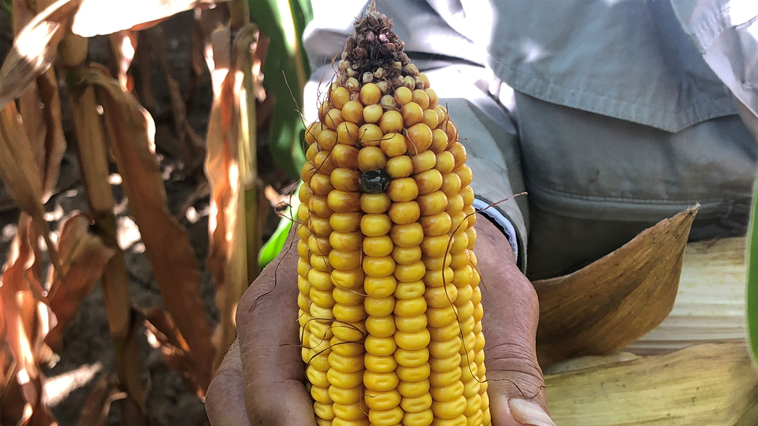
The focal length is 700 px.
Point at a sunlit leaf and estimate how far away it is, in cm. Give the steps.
Location: (612, 295)
Edge pixels: (538, 352), (697, 209)
Span in the image = √((697 − 538)² + (352 − 209)²) = 214 px
True span ≈ 7.5 cm
Depth = focal length × true span ÷ span in the image = 700 × 7.5 ÷ 214 = 24.5 cm
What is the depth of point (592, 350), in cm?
25.4
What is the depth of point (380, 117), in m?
0.15
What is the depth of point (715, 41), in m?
0.23
